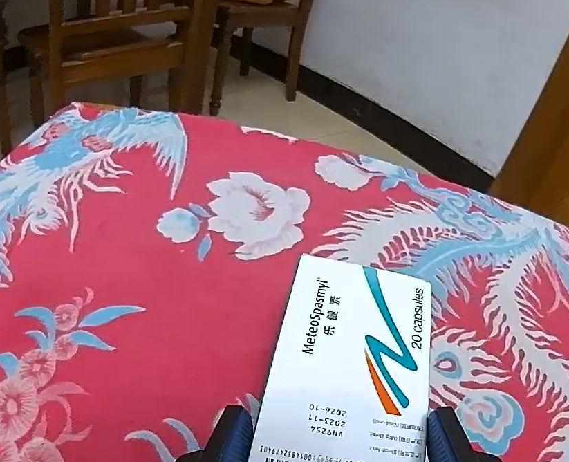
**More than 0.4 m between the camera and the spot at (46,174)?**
no

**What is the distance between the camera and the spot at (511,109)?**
1.22 m

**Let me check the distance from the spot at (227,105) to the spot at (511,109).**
1.05 m

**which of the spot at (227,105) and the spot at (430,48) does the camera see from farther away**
the spot at (227,105)

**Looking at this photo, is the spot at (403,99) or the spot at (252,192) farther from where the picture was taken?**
the spot at (403,99)

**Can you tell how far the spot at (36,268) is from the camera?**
0.18 m

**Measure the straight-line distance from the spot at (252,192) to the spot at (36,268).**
0.12 m

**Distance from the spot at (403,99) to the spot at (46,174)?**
1.49 m

